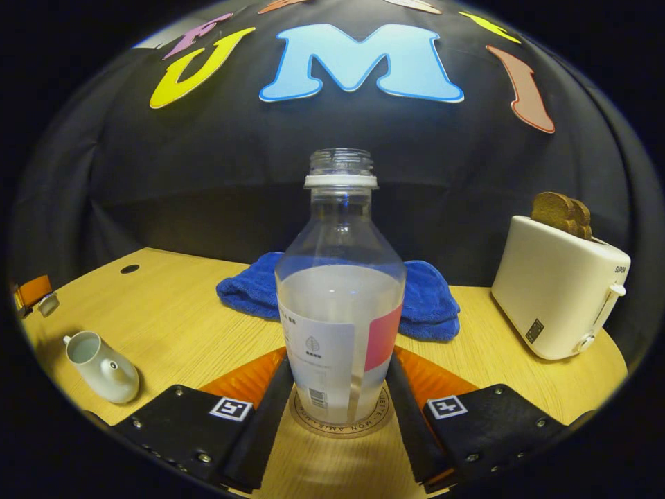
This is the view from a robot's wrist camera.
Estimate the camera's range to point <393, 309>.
The depth is 77 mm.
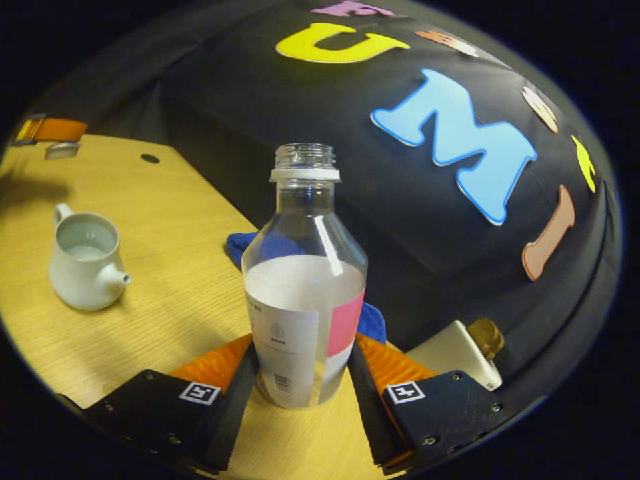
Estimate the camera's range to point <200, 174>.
The depth is 459 mm.
